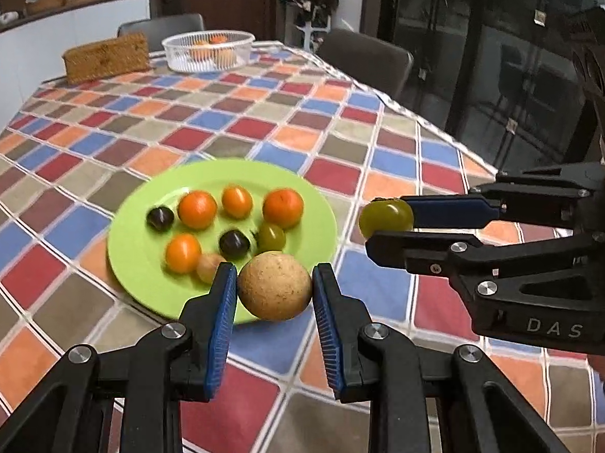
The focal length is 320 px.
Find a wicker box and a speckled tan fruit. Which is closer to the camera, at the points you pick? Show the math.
Wicker box: at (124, 54), depth: about 76.3 cm
Speckled tan fruit: at (273, 284), depth: about 11.1 cm
Depths: 11.1 < 76.3
Closer to the camera: speckled tan fruit
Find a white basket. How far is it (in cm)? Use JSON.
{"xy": [190, 54], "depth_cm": 73.3}
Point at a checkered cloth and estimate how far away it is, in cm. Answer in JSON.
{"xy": [15, 284], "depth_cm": 23.4}
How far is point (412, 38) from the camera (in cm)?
158.2
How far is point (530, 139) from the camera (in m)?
1.015
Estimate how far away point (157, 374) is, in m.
0.063
